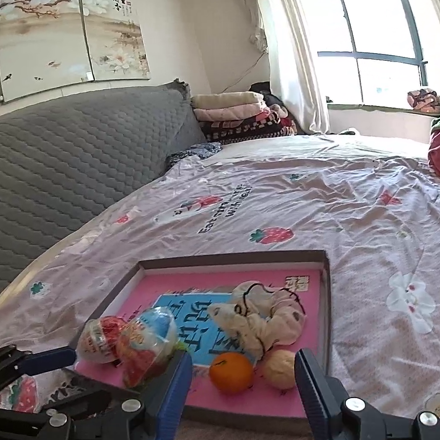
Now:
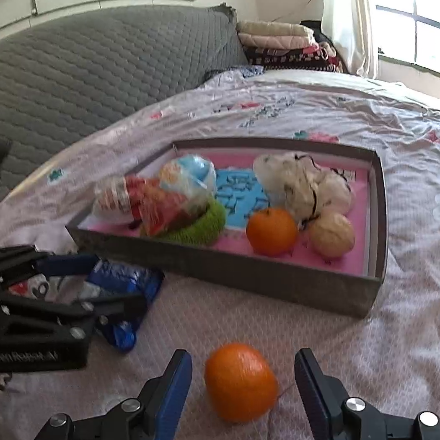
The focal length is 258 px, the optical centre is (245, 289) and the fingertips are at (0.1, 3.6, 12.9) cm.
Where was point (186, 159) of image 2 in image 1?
[148, 315]
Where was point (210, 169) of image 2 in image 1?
[170, 323]
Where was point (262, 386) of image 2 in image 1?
out of view
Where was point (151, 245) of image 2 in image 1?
[133, 395]
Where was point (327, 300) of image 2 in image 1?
[284, 427]
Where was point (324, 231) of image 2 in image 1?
[274, 372]
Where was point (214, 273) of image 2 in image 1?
[189, 416]
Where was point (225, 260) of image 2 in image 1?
[195, 409]
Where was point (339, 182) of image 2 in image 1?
[285, 312]
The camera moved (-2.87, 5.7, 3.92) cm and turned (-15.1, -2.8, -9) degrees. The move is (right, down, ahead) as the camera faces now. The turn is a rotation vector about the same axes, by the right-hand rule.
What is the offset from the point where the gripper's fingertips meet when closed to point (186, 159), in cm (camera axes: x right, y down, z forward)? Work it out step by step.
Match in image 1: (148, 315)
Lens distortion: too large to triangulate
Depth ≈ 18.8 cm
Right of the camera ≈ -4.8 cm
Down from the camera ≈ -10.6 cm
Offset = (right, down, depth) - fingertips = (-4.8, -10.6, 18.8) - (0.1, 3.6, 12.9) = (-4.9, -14.2, 5.9) cm
Would the fingertips close on that exact spot? no
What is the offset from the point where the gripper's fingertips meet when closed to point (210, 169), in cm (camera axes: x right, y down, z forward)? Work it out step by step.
Match in image 1: (170, 323)
Lens distortion: too large to triangulate
Depth ≈ 19.4 cm
Right of the camera ≈ -2.9 cm
Down from the camera ≈ -9.8 cm
Offset = (right, down, depth) - fingertips = (-2.9, -9.8, 19.4) - (0.1, 3.6, 12.9) = (-3.0, -13.4, 6.5) cm
Would the fingertips close on that exact spot? no
